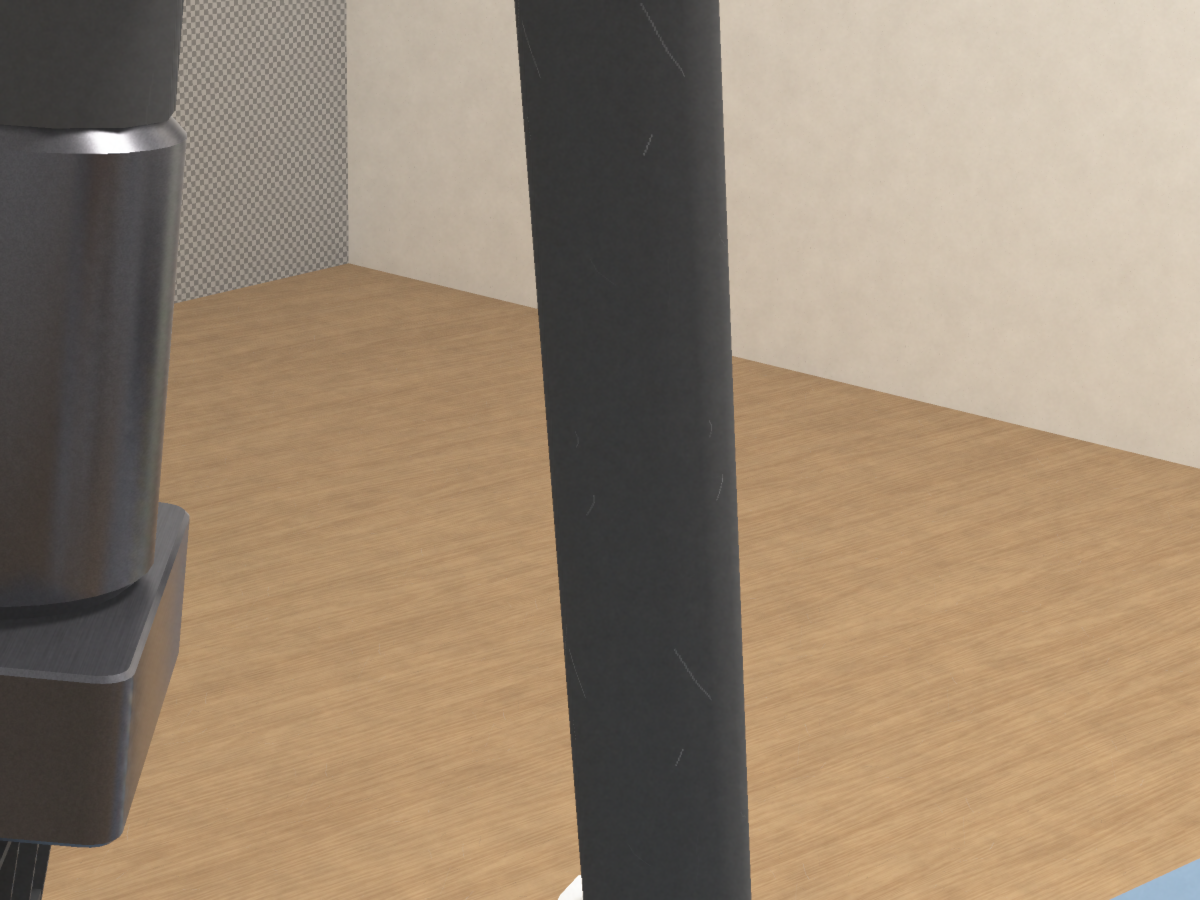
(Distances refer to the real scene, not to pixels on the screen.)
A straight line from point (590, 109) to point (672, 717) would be 0.6 ft long.
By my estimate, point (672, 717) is 2.2 ft from the camera.
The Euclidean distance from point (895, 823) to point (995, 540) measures 3.2 ft.
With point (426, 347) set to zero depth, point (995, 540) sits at -3.1 ft.
